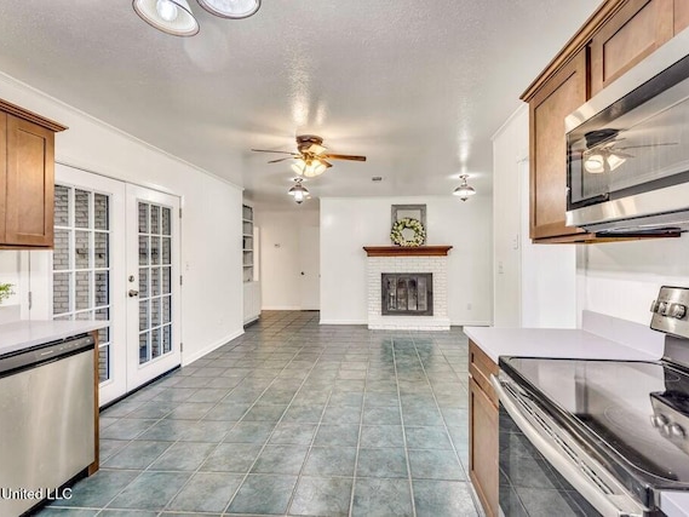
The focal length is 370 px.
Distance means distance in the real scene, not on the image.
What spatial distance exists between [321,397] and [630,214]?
3.02 m

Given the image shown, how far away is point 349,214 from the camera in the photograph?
7.15 meters

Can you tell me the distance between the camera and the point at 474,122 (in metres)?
3.12

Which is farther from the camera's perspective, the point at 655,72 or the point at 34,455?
the point at 34,455

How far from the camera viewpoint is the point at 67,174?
2893 mm

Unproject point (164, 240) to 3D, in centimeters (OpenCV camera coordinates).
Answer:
(-200, -20, 419)

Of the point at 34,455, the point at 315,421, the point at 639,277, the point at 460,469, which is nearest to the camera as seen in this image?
the point at 639,277

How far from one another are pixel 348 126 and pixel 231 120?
956mm

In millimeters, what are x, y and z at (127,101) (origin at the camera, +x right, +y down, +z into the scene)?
(-1553, -1129, 2716)

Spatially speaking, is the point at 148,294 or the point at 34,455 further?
the point at 148,294

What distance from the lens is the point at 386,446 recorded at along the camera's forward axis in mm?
2612

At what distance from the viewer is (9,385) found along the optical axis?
1762 mm

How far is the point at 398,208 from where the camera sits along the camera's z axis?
7.07 metres

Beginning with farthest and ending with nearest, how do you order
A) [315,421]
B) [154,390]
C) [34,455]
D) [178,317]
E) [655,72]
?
1. [178,317]
2. [154,390]
3. [315,421]
4. [34,455]
5. [655,72]

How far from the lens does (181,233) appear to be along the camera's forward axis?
4466mm

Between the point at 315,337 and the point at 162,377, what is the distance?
249 cm

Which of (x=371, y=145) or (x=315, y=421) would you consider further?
(x=371, y=145)

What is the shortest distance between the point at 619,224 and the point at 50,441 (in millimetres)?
2760

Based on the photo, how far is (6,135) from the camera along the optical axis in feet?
6.81

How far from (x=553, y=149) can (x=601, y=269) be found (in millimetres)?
672

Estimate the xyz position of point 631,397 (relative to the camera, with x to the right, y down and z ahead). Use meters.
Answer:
(0.88, 0.42, 1.13)

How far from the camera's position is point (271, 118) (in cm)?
298

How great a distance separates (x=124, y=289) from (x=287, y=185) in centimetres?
306
